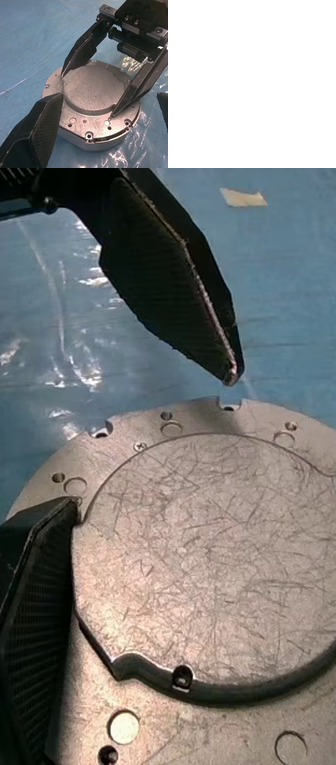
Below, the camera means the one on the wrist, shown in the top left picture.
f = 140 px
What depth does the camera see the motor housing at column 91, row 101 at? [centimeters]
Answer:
11.7
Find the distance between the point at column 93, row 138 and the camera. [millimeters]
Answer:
105
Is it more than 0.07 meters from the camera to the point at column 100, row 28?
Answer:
yep
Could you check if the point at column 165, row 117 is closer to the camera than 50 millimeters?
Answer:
nope
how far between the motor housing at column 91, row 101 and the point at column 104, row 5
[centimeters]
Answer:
10.4
